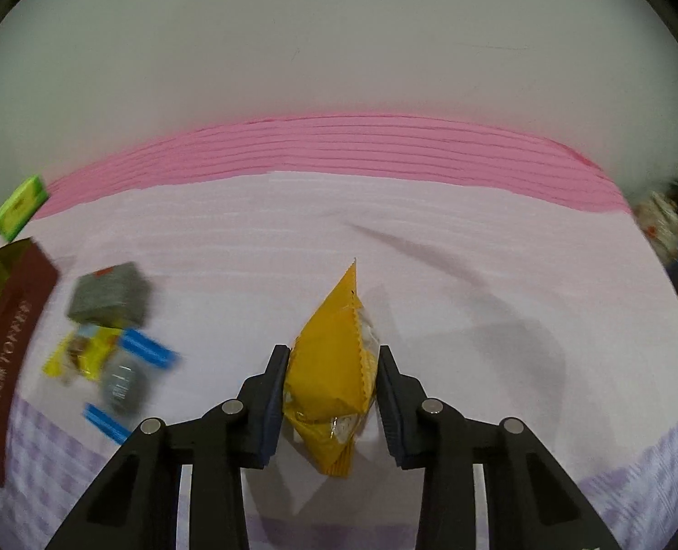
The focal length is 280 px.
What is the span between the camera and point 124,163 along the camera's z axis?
12.55 inches

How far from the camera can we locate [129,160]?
32.0 cm

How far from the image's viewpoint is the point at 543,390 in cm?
12.1

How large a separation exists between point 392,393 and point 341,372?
1.9cm

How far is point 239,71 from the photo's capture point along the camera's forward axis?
288 millimetres

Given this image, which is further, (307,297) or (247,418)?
(307,297)

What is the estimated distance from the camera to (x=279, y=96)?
32.3 cm

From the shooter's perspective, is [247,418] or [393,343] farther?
[393,343]

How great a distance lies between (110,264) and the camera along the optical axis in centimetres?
18.4

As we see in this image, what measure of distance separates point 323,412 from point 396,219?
161mm

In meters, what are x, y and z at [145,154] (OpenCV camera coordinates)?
(-0.295, -0.187, 0.324)

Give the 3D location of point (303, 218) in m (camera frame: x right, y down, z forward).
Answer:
(-0.027, -0.044, 0.213)

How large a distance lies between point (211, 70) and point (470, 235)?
1.259 feet

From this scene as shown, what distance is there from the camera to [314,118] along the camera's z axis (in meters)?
0.34

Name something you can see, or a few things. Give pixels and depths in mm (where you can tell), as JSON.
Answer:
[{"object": "yellow snack packet", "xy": [328, 373], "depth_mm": 96}, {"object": "yellow candy", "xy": [83, 350]}, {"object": "blue-ended candy", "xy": [126, 382], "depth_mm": 115}, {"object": "grey packet", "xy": [110, 296], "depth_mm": 134}]

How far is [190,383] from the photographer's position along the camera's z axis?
12.9cm

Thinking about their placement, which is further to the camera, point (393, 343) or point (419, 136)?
point (419, 136)

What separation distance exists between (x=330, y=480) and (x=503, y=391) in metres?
0.10
